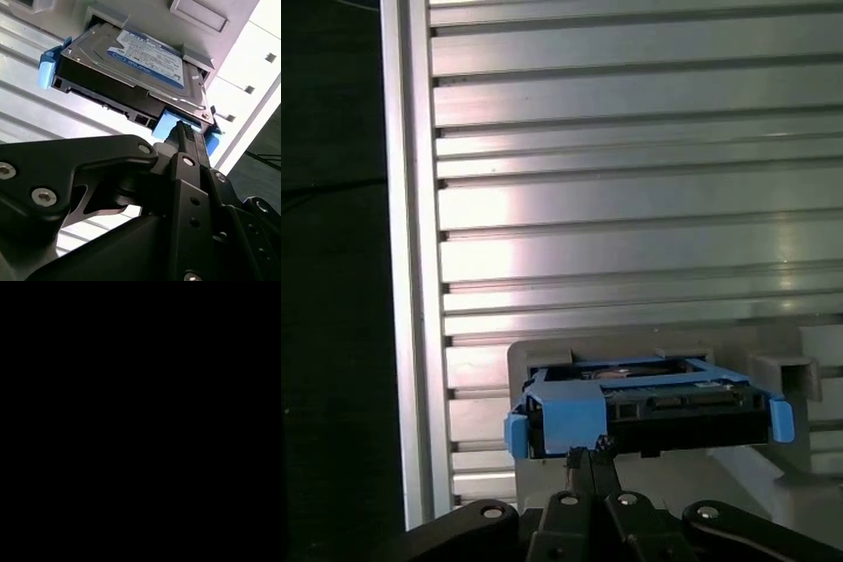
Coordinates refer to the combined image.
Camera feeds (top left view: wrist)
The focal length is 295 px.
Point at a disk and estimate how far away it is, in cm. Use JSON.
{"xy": [142, 62], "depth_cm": 21.3}
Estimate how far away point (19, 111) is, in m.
0.35
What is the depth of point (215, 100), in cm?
33.9
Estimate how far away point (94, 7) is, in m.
0.28
